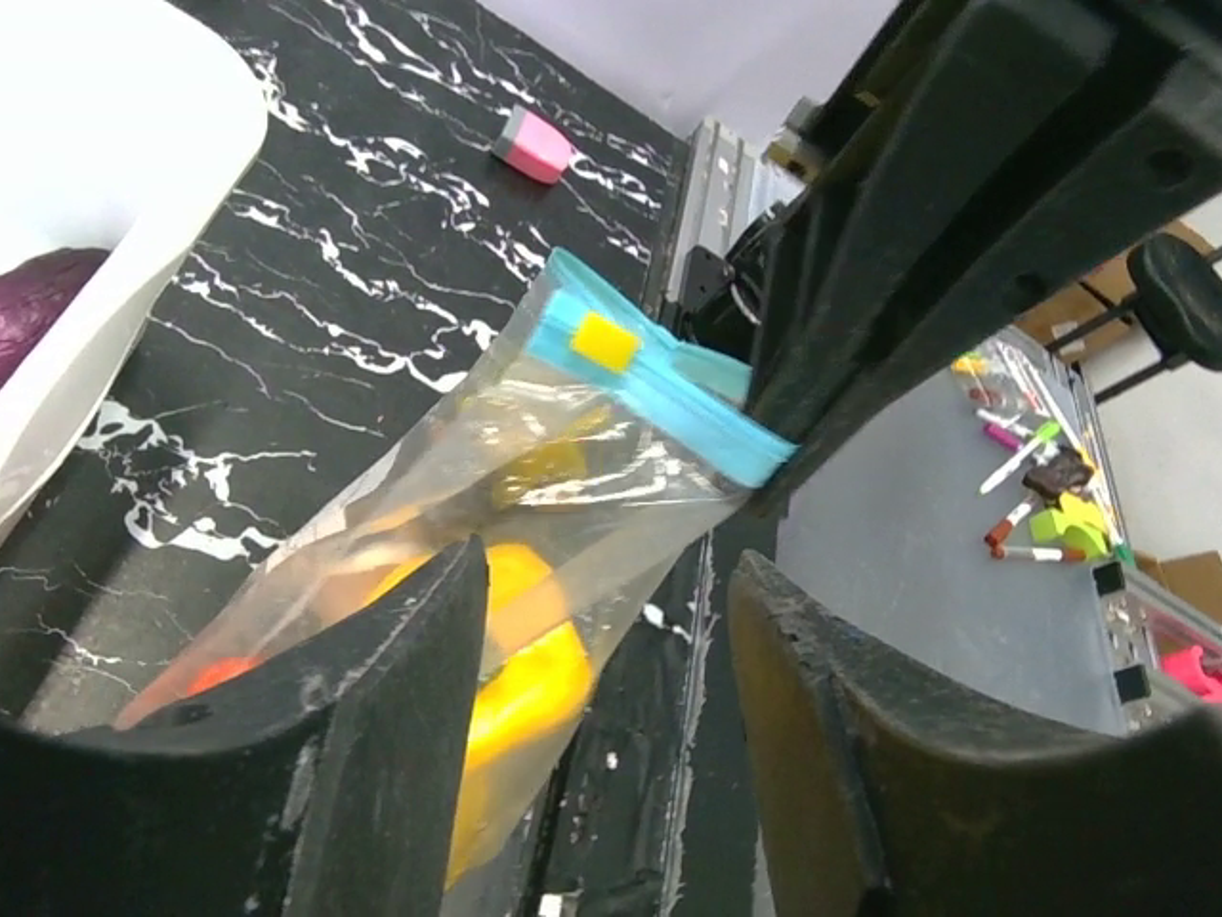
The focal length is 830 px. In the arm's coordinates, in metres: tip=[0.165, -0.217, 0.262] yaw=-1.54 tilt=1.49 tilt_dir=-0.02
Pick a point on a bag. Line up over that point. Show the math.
Bag: pixel (585, 478)
Where the gripper would land: (255, 817)
Error right in the picture ~ 0.010 m
Error up in the picture ~ 0.037 m
Picture right, in the arm's axes = (cos(yaw), sin(yaw)) = (cos(-1.54), sin(-1.54)) = (0.031, -1.000)
Picture up, in the arm's axes = (-sin(yaw), cos(yaw)) = (1.000, 0.031)
Move = error right * picture right + error up * picture up = 0.010 * (0.031, -1.000) + 0.037 * (1.000, 0.031) = (0.037, -0.009) m
New position = tip + move = (0.165, -0.217) + (0.037, -0.009) = (0.202, -0.226) m
Length of the move = sqrt(0.037**2 + (-0.009)**2) = 0.038 m
Lined up already (within 0.02 m)? 0.038 >= 0.02, so no
